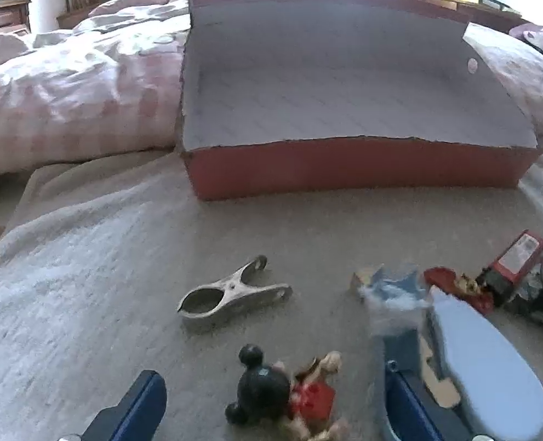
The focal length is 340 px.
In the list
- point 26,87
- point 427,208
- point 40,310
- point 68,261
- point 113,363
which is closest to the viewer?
point 113,363

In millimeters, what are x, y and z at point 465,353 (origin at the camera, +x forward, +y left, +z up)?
(110, -78, -50)

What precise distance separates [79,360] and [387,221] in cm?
18.8

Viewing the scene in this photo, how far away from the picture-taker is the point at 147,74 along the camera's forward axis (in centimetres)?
29.4

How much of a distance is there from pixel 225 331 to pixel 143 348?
39 millimetres

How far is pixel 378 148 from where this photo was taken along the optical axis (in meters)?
0.198

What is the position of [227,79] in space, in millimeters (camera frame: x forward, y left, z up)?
(303, 42, 137)

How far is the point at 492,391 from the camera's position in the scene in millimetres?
95

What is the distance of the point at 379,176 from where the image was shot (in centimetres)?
22.0

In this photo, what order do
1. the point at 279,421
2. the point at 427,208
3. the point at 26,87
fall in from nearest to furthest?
the point at 279,421 → the point at 427,208 → the point at 26,87

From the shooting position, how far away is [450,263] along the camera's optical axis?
6.70 inches

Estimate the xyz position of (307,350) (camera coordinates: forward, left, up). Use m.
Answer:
(0.131, -0.015, -0.054)

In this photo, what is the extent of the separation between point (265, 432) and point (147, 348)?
65 mm

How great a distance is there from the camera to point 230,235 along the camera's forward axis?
19.3 cm

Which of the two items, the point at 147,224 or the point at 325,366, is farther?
the point at 147,224

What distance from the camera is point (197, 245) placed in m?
0.189

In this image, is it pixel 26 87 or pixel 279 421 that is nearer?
pixel 279 421

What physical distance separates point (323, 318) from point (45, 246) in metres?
0.194

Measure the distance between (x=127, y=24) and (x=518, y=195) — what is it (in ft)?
1.987

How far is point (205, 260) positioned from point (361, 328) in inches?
3.51

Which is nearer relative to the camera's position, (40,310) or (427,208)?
(40,310)

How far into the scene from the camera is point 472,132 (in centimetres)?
27.8

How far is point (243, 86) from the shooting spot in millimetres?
295
